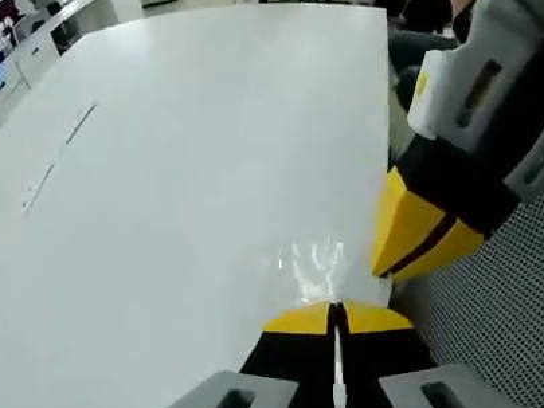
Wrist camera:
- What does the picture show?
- Two grippers with yellow and black fingers are at a white tabletop, with a clear, shiny piece of plastic near the lower one's tips.
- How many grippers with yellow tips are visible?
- Two grippers.
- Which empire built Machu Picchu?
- Machu Picchu was built by the Inca Empire.
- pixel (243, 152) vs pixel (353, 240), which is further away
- Pixel (243, 152)
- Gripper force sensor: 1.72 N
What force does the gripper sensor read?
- The gripper force sensor reads 1.72 N.
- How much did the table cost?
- I can't tell the table's price from a photo.
